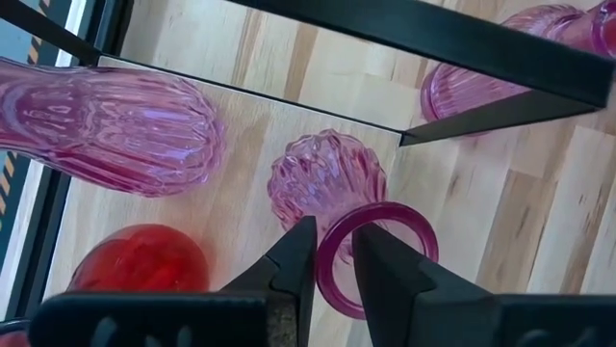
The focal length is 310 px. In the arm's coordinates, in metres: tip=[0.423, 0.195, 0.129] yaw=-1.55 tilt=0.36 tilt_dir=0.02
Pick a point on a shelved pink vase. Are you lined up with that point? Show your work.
Shelved pink vase: pixel (120, 125)
Spot straight below the gripper: (324, 202)
Offset right in the image ≈ -0.083 m
Offset up in the image ≈ 0.039 m
Image right, in the arm's axes = (cos(yaw), sin(yaw)) = (cos(-1.55), sin(-1.55)) = (0.021, -1.000)
Image up, in the arm's axes = (-sin(yaw), cos(yaw)) = (1.000, 0.021)
Move = offset right · image right + offset up · image up = -0.083 · (0.021, -1.000) + 0.039 · (1.000, 0.021) = (0.037, 0.084) m
New position = tip + move = (0.423, 0.195) + (0.037, 0.084) = (0.460, 0.279) m
Distance to move = √(0.037² + 0.084²) = 0.092 m
Lined up (within 0.02 m)? 0.092 ≥ 0.02, so no
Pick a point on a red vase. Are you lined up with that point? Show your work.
Red vase: pixel (148, 259)
Spot straight below the gripper: (324, 202)
Offset right in the image ≈ -0.091 m
Offset up in the image ≈ -0.022 m
Image right, in the arm's axes = (cos(yaw), sin(yaw)) = (cos(-1.55), sin(-1.55)) = (0.021, -1.000)
Image up, in the arm's axes = (-sin(yaw), cos(yaw)) = (1.000, 0.021)
Move = offset right · image right + offset up · image up = -0.091 · (0.021, -1.000) + (-0.022) · (1.000, 0.021) = (-0.024, 0.091) m
New position = tip + move = (0.423, 0.195) + (-0.024, 0.091) = (0.399, 0.286) m
Distance to move = √((-0.024)² + 0.091²) = 0.094 m
Lined up (within 0.02 m)? 0.094 ≥ 0.02, so no
